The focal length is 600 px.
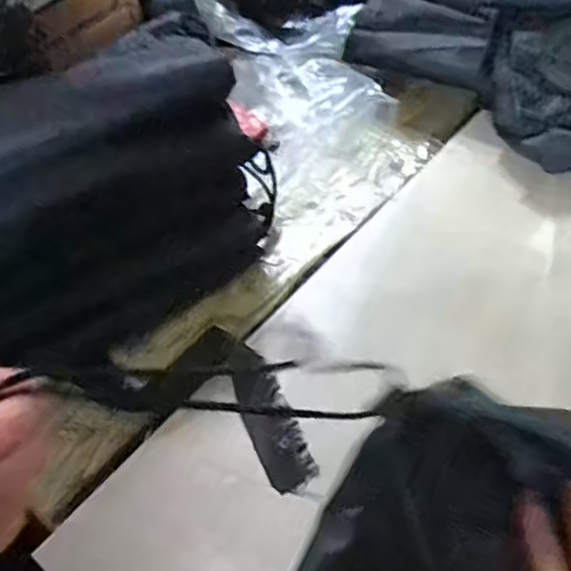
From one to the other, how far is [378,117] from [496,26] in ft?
0.41

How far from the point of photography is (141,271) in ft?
1.54

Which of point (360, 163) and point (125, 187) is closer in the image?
point (125, 187)

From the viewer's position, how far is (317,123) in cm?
59.5

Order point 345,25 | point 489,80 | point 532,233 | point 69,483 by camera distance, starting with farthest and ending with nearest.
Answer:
point 345,25 > point 489,80 > point 532,233 > point 69,483

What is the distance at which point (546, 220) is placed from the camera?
50.6cm

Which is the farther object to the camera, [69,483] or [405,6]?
[405,6]

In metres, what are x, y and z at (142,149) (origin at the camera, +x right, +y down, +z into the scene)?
(-0.100, -0.092, 0.440)

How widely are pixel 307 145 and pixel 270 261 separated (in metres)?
0.13

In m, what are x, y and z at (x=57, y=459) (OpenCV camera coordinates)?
(-0.161, 0.124, 0.417)

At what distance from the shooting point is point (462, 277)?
0.48 meters

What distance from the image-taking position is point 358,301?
46.9 cm

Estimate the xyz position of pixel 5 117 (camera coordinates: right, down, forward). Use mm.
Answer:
(-182, -106, 412)

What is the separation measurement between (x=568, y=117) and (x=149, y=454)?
1.403 feet

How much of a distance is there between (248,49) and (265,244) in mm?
224

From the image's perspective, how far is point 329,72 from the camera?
621 millimetres

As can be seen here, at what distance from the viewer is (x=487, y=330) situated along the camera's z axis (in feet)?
1.48

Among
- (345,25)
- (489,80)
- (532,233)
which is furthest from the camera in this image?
(345,25)

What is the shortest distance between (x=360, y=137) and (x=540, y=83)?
6.25 inches

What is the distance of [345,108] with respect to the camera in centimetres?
59.6

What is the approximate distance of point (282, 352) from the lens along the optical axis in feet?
1.47

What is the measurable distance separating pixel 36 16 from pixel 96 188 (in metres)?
0.20

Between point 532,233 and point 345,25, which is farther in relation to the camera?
point 345,25
